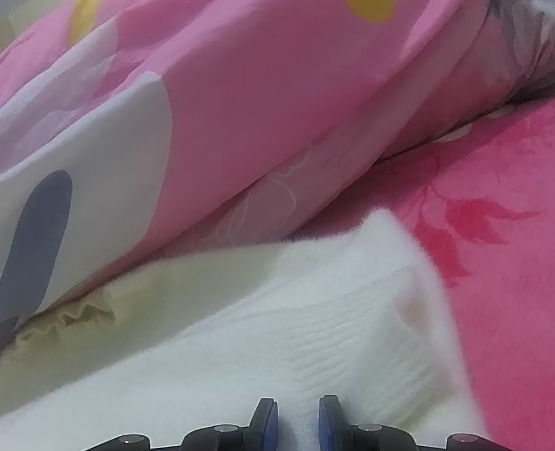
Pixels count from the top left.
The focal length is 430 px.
1. What is the distance between the camera and the point at column 302, row 144? Use cm. A rough figure will do. Leave out the unit.
30
2. What's the camera depth reading for the point at column 100, row 281? Use cm. A rough figure will do. Leave out the unit.
28
3. Please tell me the depth of the point at column 195, row 238 as seen from the camera. Use cm. A rough figure will do. Leave out the unit.
30
4. how far away is the point at column 440, row 359 from the camera in this shot
Use cm. A rough figure will do. Leave out the unit.
13
5. Say the depth of the point at column 173, row 245. Use cm. A rough figure will do. Leave out the unit.
30
6. If you stretched a string from the point at column 173, row 245 straight to the point at column 302, row 144, how long would it be? Use cm. A rough figure will do. Leave out the unit.
11
7. How far does the point at column 358, row 245 lie from the point of view of this shot? Use cm. A rough figure will do. Leave out the unit.
24
